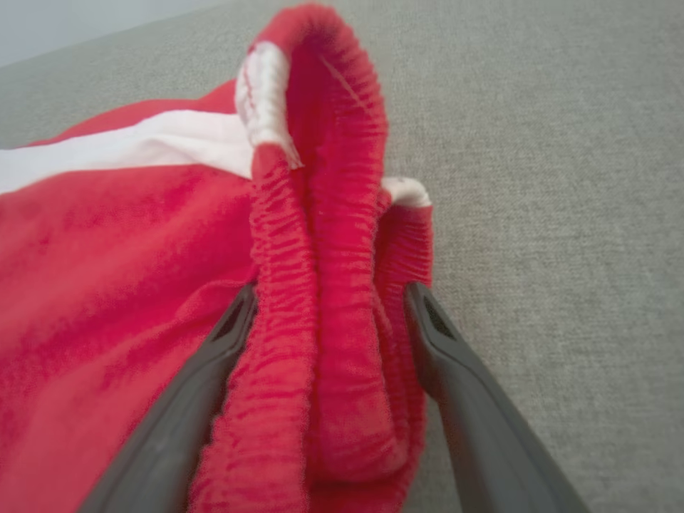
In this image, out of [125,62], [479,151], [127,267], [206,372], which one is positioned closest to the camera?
[206,372]

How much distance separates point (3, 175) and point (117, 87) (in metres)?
0.09

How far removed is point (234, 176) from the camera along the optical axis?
10.5 centimetres

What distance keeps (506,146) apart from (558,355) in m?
0.07

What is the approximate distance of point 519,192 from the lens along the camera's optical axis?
10.7 cm

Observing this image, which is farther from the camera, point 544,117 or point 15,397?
point 544,117

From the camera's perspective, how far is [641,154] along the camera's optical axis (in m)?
0.11

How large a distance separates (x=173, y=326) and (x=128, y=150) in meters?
0.06

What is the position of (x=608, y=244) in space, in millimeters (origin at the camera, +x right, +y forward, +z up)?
(74, 94, 3)

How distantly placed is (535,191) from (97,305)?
13.2 cm

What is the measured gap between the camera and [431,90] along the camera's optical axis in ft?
0.45

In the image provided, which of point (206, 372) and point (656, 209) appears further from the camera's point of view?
point (656, 209)

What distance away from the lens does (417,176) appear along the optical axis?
0.12 m

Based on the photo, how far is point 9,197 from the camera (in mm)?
116

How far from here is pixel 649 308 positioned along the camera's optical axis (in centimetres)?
8.5

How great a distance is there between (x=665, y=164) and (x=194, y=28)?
250mm

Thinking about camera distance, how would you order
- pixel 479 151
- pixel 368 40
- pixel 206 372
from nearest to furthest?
pixel 206 372
pixel 479 151
pixel 368 40

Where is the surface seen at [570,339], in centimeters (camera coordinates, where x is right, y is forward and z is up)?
(5.7, 8.6, -2.1)

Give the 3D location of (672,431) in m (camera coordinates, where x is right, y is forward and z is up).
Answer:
(0.074, 0.074, -0.039)

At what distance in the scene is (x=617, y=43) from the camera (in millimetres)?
134

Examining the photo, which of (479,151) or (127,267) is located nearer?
(127,267)

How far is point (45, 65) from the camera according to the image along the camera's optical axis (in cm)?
22.6
